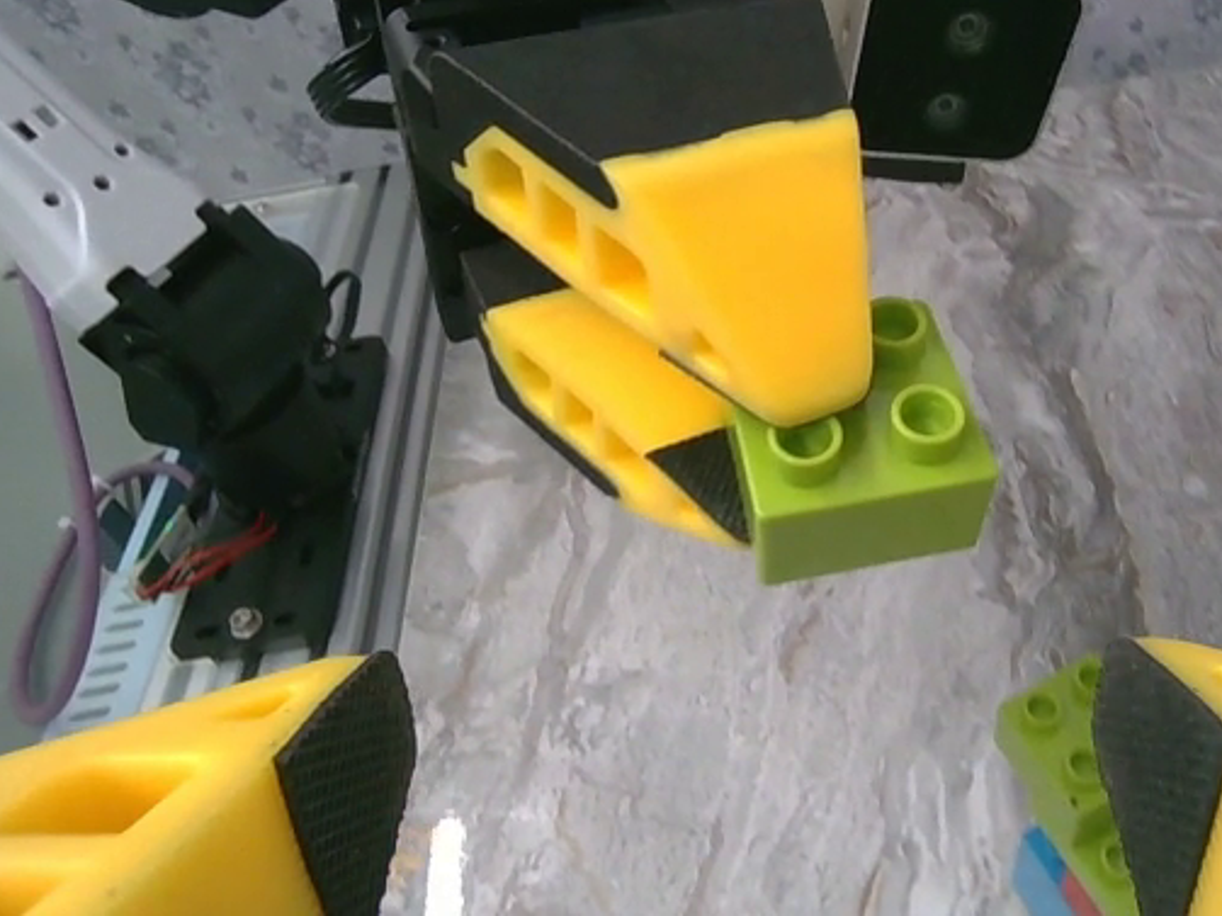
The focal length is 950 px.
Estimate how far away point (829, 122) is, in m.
0.12
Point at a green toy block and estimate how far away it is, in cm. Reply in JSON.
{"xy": [1065, 798], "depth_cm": 22.4}
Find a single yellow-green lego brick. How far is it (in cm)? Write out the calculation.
Location: (870, 455)
Opposite edges: (738, 465), (971, 413)
Apparent size = √((971 - 738)² + (465 - 413)²) = 239 px
True size ≈ 3.1 cm
Depth = focal length × true size / apparent size = 950 × 3.1 / 239 = 12.3 cm
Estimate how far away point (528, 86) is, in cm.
12.3
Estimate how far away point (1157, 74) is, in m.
0.69
